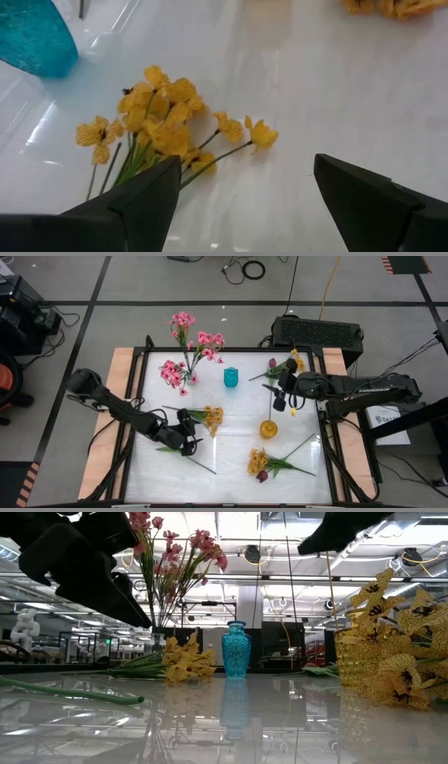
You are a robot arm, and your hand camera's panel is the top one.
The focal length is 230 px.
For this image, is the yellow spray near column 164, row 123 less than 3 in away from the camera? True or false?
False

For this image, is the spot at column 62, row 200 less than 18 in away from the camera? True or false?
True

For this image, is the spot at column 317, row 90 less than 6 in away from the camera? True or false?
False

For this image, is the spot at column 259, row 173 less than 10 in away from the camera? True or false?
True

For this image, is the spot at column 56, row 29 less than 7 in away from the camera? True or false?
False

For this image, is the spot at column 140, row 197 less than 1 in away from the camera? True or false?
False

